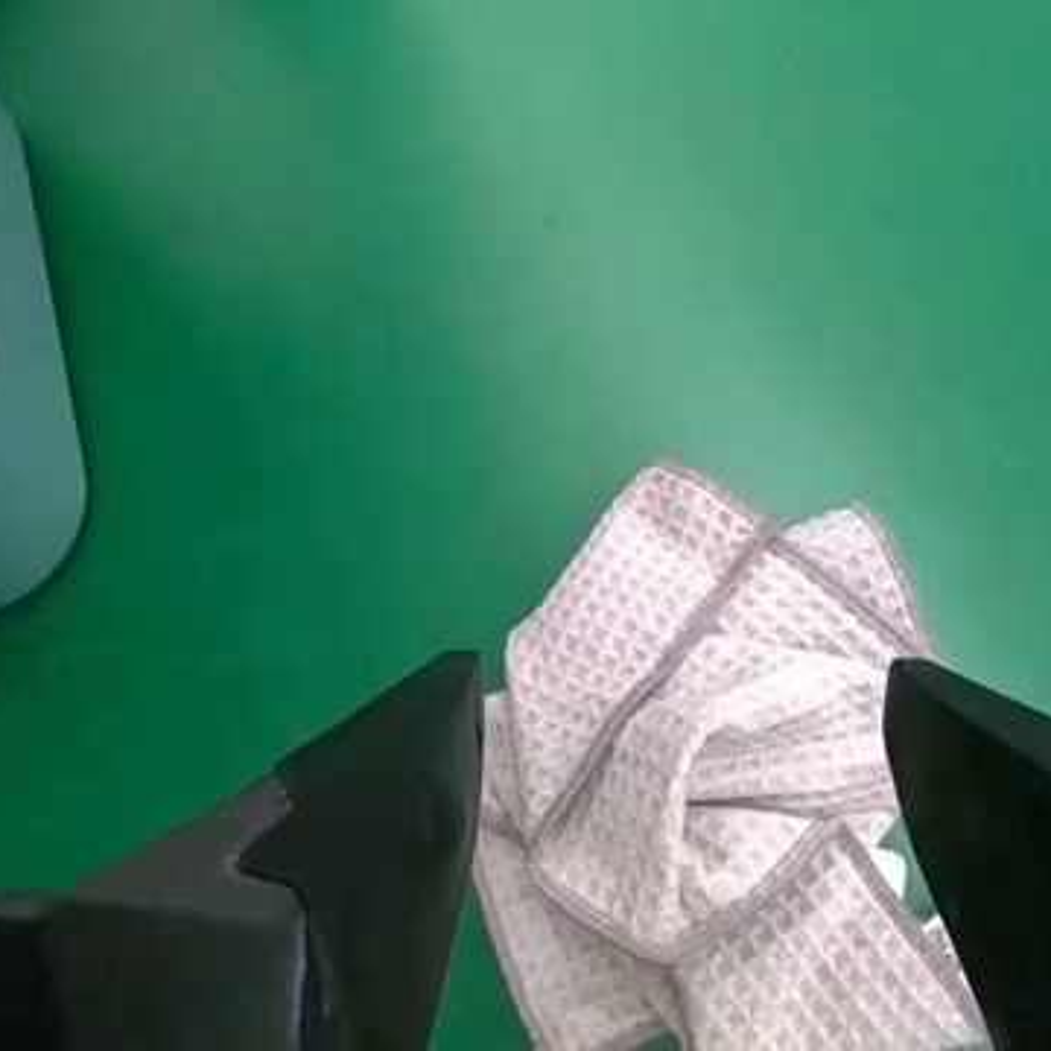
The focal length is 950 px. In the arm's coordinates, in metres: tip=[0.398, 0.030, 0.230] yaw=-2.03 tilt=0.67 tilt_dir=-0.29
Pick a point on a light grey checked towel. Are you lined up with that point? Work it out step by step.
Light grey checked towel: pixel (713, 766)
Spot straight below the gripper: (719, 773)
Gap right in the picture ≈ -0.002 m
Gap up in the picture ≈ 0.002 m
Picture right, in the arm's axes = (cos(yaw), sin(yaw)) = (cos(-2.03), sin(-2.03)) = (-0.443, -0.896)
Picture up, in the arm's axes = (-sin(yaw), cos(yaw)) = (0.896, -0.443)
Move = gap right × picture right + gap up × picture up = -0.002 × (-0.443, -0.896) + 0.002 × (0.896, -0.443) = (0.003, 0.001) m
New position = tip + move = (0.398, 0.030) + (0.003, 0.001) = (0.401, 0.031) m
Distance to move = √(0.003² + 0.001²) = 0.003 m
Lined up (within 0.02 m)? 0.003 < 0.02, so yes
